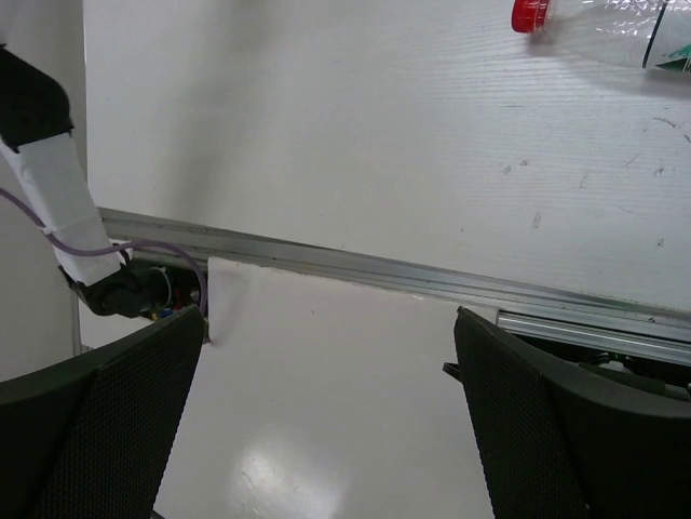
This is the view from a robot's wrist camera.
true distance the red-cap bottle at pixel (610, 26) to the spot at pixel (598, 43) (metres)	0.048
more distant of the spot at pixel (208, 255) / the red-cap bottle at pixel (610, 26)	spot at pixel (208, 255)
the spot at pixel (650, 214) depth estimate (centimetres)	32.7
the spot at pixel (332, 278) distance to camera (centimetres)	50.3
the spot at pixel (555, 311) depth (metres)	0.374
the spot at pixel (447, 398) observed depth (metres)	0.435
